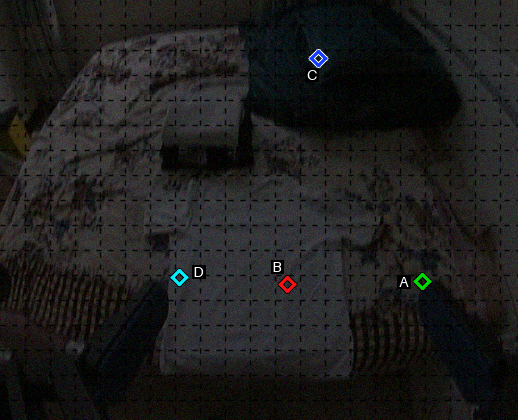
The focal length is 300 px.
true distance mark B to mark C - 780 millimeters.
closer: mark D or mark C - Mark D.
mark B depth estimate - 719 millimeters.
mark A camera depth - 729 millimeters.
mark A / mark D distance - 636 millimeters.
